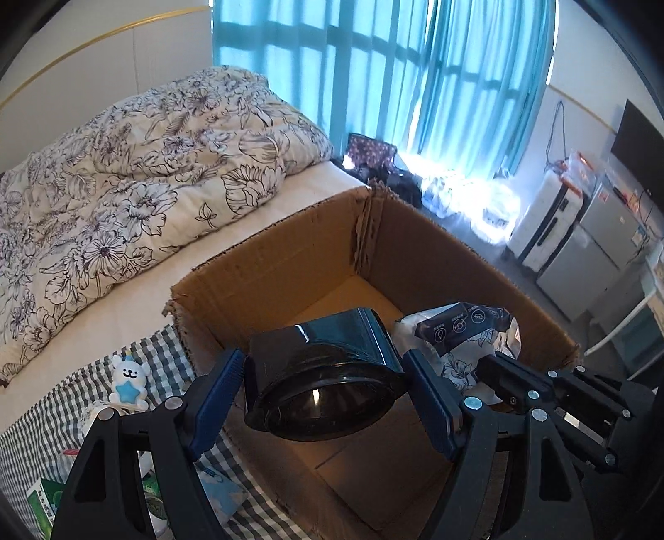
How far is the small white bear toy at [126, 380] from where the picture was taken, in mm?
=> 215 mm
Next: the checked cloth at [165, 353] or the glossy black container at [328, 374], which is closer to the camera?
=> the glossy black container
How far off is the open cardboard box at [286, 257] from whoever took this picture, in mm?
=> 233 mm
Camera distance of the floral quilt at [125, 187], in mm?
=> 364 mm
